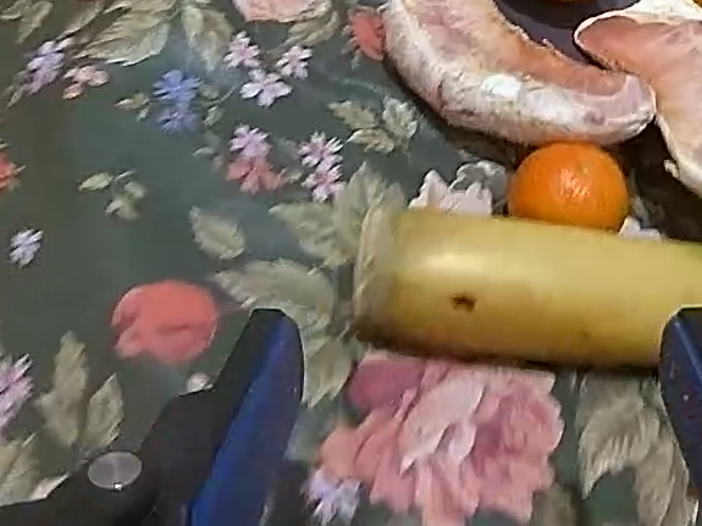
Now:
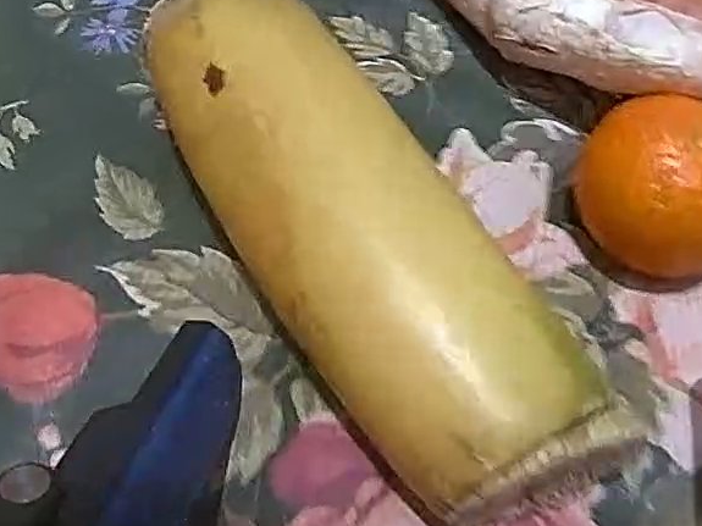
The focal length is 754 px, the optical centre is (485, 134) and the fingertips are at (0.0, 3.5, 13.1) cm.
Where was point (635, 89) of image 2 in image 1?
[539, 140]
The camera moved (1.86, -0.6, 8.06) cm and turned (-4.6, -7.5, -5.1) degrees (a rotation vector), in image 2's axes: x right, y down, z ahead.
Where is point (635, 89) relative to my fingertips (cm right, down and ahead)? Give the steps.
Match in image 1: (539, 140)
Lens distortion: small
Corrected for the turn = (539, 140) rotated by (4.6, 7.5, 5.1) degrees = (642, 88)
Shift in x = 642 − 635 = 7 px, too small to triangulate
Estimated depth ≈ 15.0 cm
Right of the camera = (x − centre x) × depth / focal length = (635 − 485) × 15.0 / 754 = 3.0 cm
Down from the camera = (y − centre y) × depth / focal length = (89 − 134) × 15.0 / 754 = -0.9 cm
Offset = (right, down, depth) − fingertips = (3.0, -0.9, 15.0) − (0.0, 3.5, 13.1) = (3.0, -4.4, 1.9) cm
Would the fingertips close on that exact spot? no
